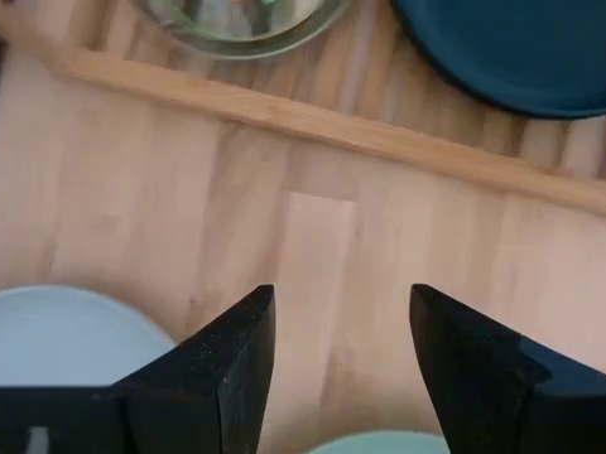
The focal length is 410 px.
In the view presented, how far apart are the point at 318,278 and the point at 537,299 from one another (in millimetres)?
138

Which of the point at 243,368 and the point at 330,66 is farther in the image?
the point at 330,66

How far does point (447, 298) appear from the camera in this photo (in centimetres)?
9.5

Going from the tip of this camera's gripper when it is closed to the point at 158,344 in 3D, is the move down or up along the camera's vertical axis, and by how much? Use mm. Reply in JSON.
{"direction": "down", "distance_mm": 48}

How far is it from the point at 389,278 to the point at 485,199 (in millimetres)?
78

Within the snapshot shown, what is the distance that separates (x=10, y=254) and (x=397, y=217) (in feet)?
0.801

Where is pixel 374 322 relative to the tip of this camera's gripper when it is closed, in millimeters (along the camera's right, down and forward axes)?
(32, 40, 145)

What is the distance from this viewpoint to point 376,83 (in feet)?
0.842

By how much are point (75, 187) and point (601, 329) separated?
34.4 cm

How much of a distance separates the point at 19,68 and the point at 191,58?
11.0 centimetres

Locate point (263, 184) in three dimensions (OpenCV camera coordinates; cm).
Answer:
(-2.5, -2.6, 25.7)

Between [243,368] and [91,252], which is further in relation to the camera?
[91,252]

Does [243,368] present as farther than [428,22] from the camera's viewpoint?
No

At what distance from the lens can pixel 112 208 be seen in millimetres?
258

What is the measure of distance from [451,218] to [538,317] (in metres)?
0.083

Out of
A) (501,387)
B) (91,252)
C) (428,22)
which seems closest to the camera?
(501,387)

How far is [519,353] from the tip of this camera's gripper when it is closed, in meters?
0.049

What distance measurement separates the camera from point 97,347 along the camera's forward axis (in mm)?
241

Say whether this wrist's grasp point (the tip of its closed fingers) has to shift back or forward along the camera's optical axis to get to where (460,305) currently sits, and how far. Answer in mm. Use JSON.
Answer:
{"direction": "back", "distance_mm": 19}

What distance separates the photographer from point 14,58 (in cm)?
26.0

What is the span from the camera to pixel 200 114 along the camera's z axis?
10.16 inches

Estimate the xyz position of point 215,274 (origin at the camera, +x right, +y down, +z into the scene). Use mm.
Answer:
(-55, 30, 255)

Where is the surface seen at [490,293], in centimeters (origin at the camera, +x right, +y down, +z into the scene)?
(11.8, 4.2, 25.4)

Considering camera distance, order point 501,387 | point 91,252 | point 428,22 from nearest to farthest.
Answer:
1. point 501,387
2. point 428,22
3. point 91,252

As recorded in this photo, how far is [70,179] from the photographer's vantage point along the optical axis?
259 mm

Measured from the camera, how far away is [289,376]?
0.253 meters

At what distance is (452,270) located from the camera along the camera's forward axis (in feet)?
0.834
